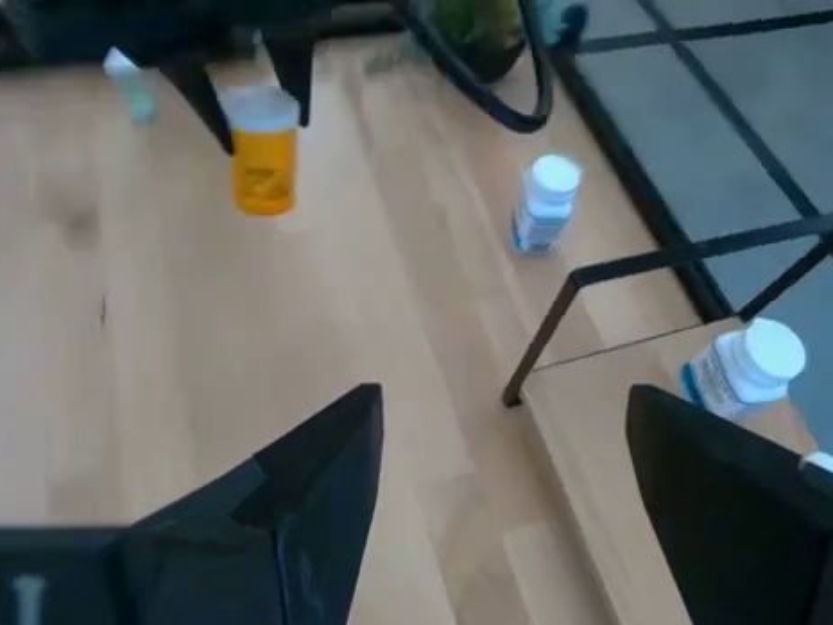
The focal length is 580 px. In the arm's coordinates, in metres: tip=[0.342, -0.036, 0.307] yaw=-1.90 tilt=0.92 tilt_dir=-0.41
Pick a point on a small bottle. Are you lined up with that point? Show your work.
Small bottle: at (735, 378)
Spot straight below the gripper: (409, 599)
Gap right in the picture ~ 0.198 m
Gap up in the picture ~ 0.118 m
Picture right, in the arm's axes = (cos(yaw), sin(yaw)) = (cos(-1.90), sin(-1.90)) = (-0.323, -0.946)
Picture up, in the arm's axes = (-sin(yaw), cos(yaw)) = (0.946, -0.323)
Move = gap right * picture right + gap up * picture up = 0.198 * (-0.323, -0.946) + 0.118 * (0.946, -0.323) = (0.048, -0.225) m
Goal = tip + move = (0.342, -0.036) + (0.048, -0.225) = (0.390, -0.261) m
Distance to move = sqrt(0.048**2 + (-0.225)**2) = 0.230 m
Lined up (within 0.02 m)? 0.230 >= 0.02, so no
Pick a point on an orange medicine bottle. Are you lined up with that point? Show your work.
Orange medicine bottle: at (260, 108)
Spot straight below the gripper: (409, 599)
Gap right in the picture ~ -0.102 m
Gap up in the picture ~ 0.227 m
Picture right, in the arm's axes = (cos(yaw), sin(yaw)) = (cos(-1.90), sin(-1.90)) = (-0.323, -0.946)
Picture up, in the arm's axes = (-sin(yaw), cos(yaw)) = (0.946, -0.323)
Move = gap right * picture right + gap up * picture up = -0.102 * (-0.323, -0.946) + 0.227 * (0.946, -0.323) = (0.248, 0.023) m
Goal = tip + move = (0.342, -0.036) + (0.248, 0.023) = (0.590, -0.013) m
Distance to move = sqrt(0.248**2 + 0.023**2) = 0.249 m
Lined up (within 0.02 m)? 0.249 >= 0.02, so no
